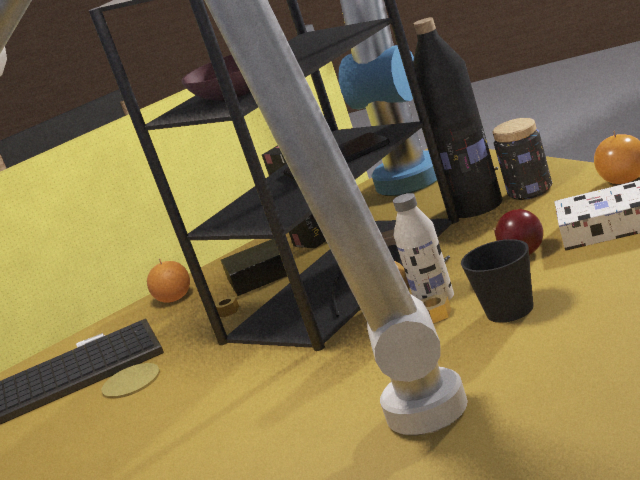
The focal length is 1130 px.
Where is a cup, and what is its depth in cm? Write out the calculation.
Position in the image: (501, 284)
Opposite edges: (488, 243), (524, 315)
Span in pixels = sqrt((524 - 488)^2 + (315 - 243)^2) = 80 px
Real span ≈ 10.7 cm
Depth = focal length * real span / span in pixels = 1130 * 10.7 / 80 = 151.1 cm
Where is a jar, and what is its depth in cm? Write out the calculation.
Position in the image: (522, 159)
Opposite edges: (512, 120), (531, 197)
Span in pixels = sqrt((531 - 512)^2 + (197 - 120)^2) = 79 px
Real span ≈ 12.3 cm
Depth = focal length * real span / span in pixels = 1130 * 12.3 / 79 = 175.9 cm
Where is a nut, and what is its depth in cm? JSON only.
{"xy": [227, 306], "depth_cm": 172.1}
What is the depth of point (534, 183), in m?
1.762
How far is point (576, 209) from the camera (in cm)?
158.0
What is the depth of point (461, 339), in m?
1.423
